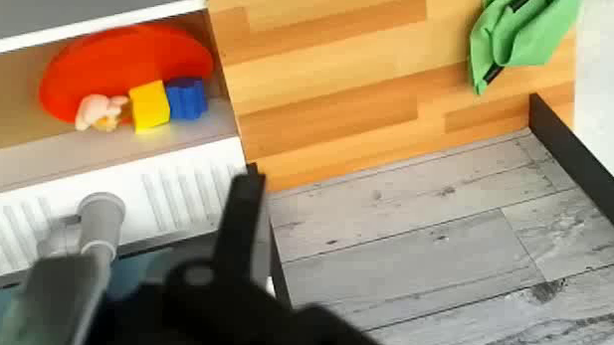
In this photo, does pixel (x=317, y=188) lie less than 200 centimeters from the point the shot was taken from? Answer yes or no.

yes

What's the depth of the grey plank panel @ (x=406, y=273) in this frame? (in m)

around 0.738 meters

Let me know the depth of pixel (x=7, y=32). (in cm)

around 74.2 centimeters

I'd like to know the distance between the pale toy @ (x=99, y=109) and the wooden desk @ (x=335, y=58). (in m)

around 0.268 meters

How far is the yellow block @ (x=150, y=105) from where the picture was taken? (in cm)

around 82.8 centimeters

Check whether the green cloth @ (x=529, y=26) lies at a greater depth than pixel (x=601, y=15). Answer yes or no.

no

